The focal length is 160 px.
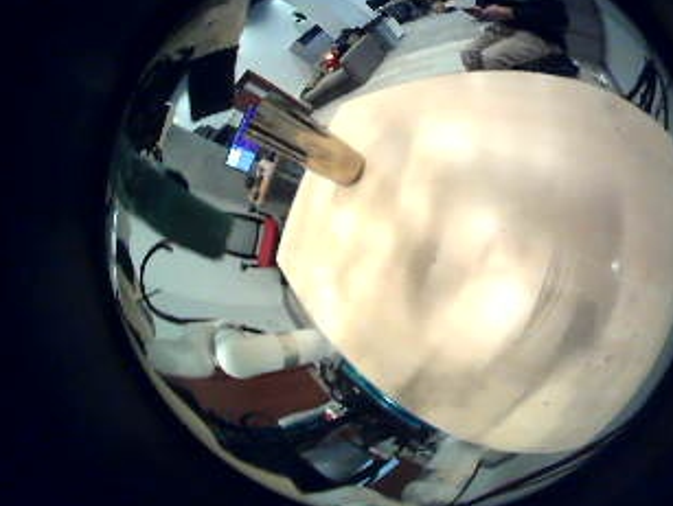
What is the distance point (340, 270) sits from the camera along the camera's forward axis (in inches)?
16.17

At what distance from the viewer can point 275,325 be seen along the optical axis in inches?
80.80

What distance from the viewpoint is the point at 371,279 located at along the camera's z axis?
0.33 meters

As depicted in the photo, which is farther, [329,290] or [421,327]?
[329,290]

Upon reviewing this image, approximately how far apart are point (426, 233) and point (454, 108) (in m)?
0.29

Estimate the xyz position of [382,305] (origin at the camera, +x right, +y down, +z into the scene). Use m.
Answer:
(0.081, 0.103, 0.307)

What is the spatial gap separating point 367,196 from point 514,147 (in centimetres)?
31.9

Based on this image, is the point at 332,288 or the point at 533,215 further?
the point at 332,288

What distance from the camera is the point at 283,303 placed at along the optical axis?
2.38m

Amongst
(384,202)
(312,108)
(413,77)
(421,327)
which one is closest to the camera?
(421,327)

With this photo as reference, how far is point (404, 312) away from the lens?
0.880 ft

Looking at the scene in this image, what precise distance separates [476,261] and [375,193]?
25.2 centimetres

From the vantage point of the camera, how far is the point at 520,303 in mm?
123

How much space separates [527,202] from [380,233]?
0.882ft

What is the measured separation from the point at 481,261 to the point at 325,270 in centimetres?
36.7

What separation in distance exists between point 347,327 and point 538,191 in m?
0.45

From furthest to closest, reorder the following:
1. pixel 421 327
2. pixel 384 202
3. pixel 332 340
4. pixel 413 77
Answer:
1. pixel 413 77
2. pixel 332 340
3. pixel 384 202
4. pixel 421 327

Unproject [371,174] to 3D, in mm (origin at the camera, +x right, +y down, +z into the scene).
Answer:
(76, -189, 363)

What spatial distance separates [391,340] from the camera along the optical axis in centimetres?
28.5

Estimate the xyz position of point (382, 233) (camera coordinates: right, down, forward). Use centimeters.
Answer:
(9.0, -3.8, 32.0)

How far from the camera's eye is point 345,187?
436 millimetres

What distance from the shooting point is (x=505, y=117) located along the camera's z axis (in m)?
0.11

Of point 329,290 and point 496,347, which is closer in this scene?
point 496,347
